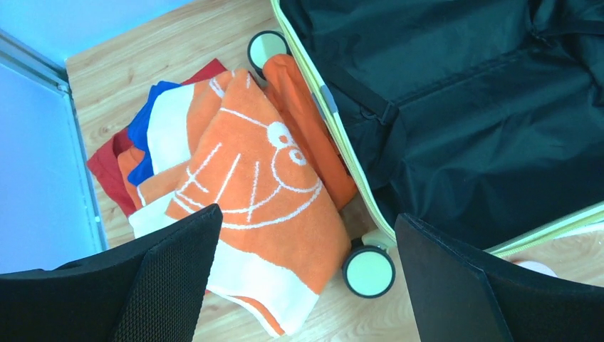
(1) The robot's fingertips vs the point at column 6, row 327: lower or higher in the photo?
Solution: higher
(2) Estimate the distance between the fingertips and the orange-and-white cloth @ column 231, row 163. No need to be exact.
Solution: 18 centimeters
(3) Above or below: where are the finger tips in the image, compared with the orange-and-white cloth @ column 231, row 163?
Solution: below
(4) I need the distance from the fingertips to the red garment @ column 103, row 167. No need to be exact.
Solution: 37 centimeters
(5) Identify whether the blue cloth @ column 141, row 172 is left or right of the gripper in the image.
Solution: left
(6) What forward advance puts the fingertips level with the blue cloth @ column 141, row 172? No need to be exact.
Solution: 15 centimeters
